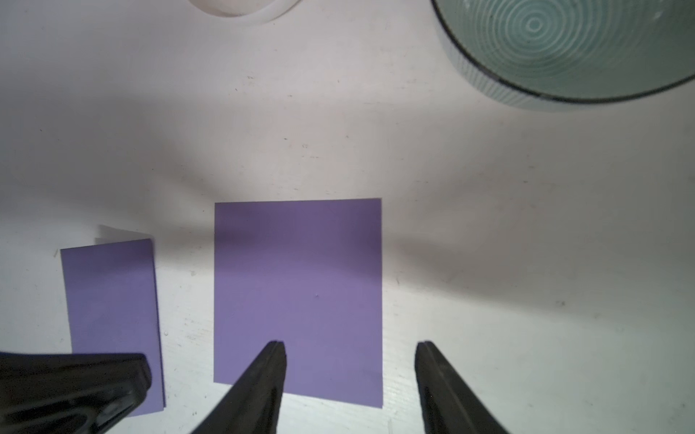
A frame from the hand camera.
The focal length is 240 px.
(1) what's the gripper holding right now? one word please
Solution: nothing
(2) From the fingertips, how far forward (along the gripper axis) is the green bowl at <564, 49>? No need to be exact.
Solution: Approximately 3 inches.
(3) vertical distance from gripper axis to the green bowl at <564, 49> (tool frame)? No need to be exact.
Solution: 4 inches up.
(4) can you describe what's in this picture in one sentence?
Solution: black gripper fingers are over a white surface with a flat purple square, another purple piece at the left, a pale green bowl with a dark rim at the top right and part of a white round object at the top.
